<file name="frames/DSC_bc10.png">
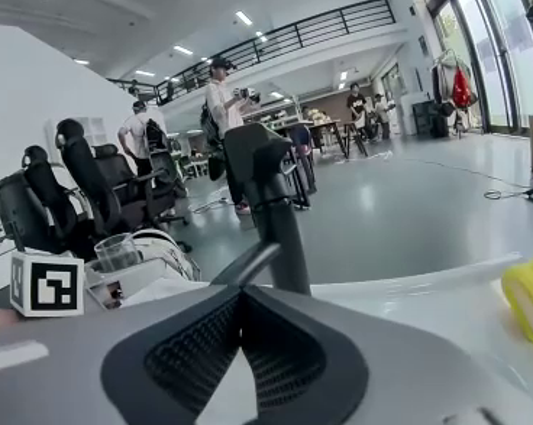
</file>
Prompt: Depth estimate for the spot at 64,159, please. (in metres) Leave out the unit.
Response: 1.05

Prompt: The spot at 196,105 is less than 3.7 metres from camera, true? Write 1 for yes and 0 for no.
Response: 0

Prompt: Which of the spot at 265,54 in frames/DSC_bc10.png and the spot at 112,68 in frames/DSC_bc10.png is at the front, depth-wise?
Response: spot at 265,54 in frames/DSC_bc10.png

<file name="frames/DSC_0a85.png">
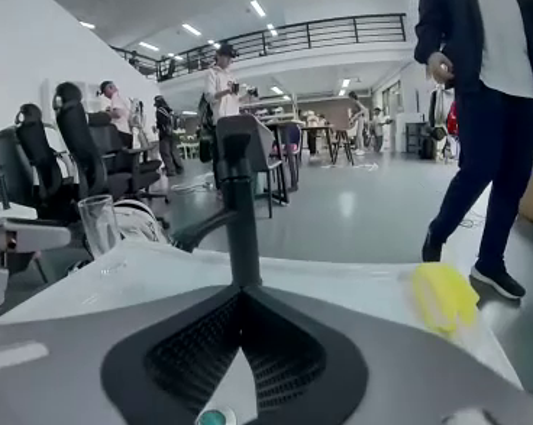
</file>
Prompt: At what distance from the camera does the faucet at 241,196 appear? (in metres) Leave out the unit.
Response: 0.26

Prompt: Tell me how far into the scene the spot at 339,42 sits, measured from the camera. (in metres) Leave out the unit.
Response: 4.46

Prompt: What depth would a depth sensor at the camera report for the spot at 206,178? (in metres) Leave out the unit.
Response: 3.47

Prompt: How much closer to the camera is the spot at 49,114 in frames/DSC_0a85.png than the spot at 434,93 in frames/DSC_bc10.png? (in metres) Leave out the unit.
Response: 1.22

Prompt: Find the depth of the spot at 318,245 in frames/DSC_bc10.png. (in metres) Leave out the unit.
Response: 1.38

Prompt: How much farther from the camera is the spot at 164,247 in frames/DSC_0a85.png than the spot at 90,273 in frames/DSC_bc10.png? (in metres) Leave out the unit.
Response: 0.19

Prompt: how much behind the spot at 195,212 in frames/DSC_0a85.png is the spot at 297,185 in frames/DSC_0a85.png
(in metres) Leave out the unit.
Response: 0.45

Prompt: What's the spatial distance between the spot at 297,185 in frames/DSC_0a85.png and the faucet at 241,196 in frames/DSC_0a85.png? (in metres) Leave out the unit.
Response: 2.26

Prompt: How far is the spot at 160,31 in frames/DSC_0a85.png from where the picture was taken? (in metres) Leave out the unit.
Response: 5.24

